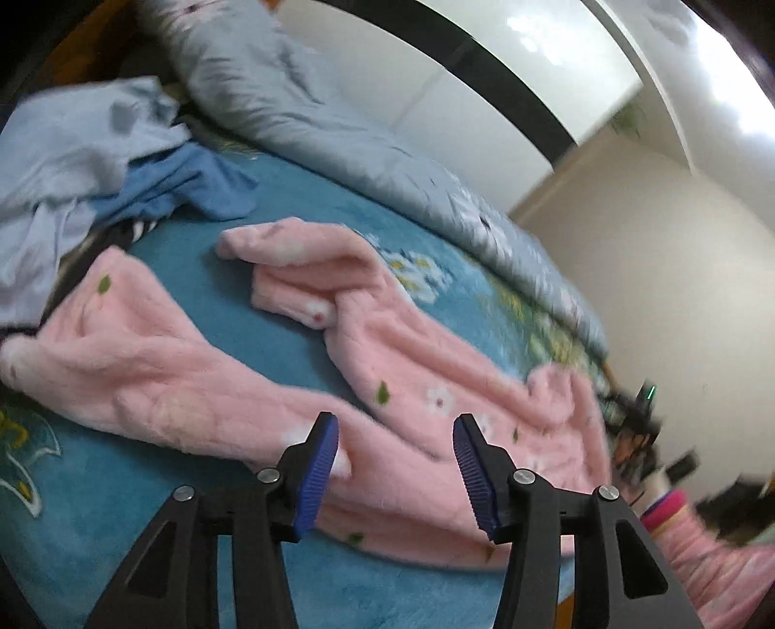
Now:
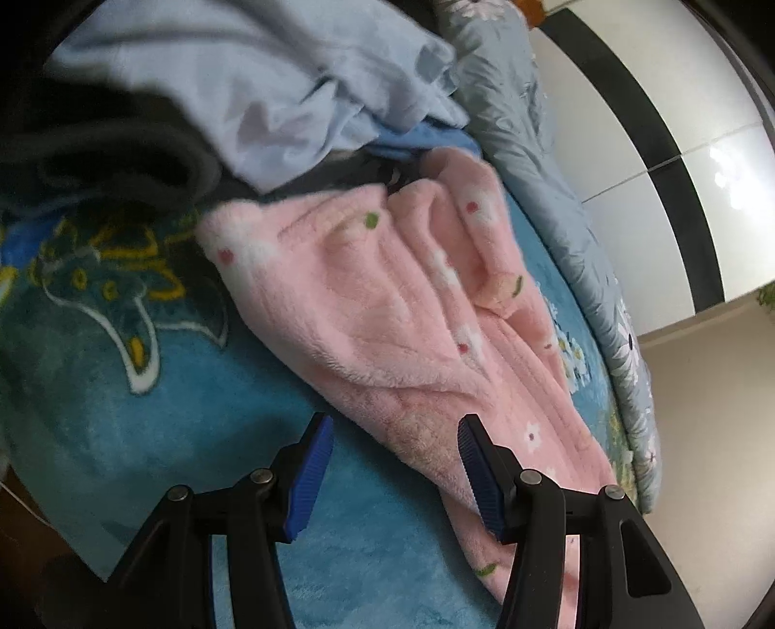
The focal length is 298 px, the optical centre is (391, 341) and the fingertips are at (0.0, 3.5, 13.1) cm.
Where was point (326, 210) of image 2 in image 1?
[76, 300]
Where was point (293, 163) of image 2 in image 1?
[42, 288]
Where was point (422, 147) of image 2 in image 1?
[146, 189]
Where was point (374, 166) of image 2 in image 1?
[115, 233]
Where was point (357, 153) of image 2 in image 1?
[92, 237]
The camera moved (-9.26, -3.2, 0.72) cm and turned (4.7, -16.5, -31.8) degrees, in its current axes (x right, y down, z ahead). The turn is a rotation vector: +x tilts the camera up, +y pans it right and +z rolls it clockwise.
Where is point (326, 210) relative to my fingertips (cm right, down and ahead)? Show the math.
Same point in image 1: (76, 300)
Lens distortion: too large to triangulate
Depth by eye ≈ 15.3 cm
Right of the camera ≈ -3.7 cm
Down from the camera ≈ -7.4 cm
From the fingertips = (right, down, depth) − fingertips = (-3.7, -7.4, 15.3) − (0.0, 3.5, 13.1) = (-3.7, -10.9, 2.2) cm
If I closed now, would that point be between the fingertips? no
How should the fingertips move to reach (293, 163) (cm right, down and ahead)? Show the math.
Same point in image 1: (42, 288)
Lens distortion: too large to triangulate
Depth by eye ≈ 14.0 cm
Right of the camera ≈ -5.6 cm
Down from the camera ≈ -10.1 cm
From the fingertips = (right, down, depth) − fingertips = (-5.6, -10.1, 14.0) − (0.0, 3.5, 13.1) = (-5.6, -13.6, 0.9) cm
If I closed now, would that point be between the fingertips? no
